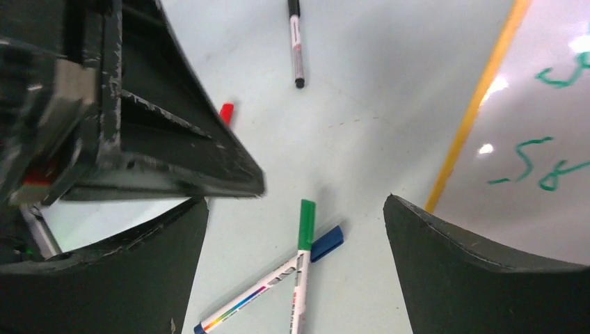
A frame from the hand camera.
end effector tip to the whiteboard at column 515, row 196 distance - 134 mm
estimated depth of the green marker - 247 mm
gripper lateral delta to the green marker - Right 9 mm
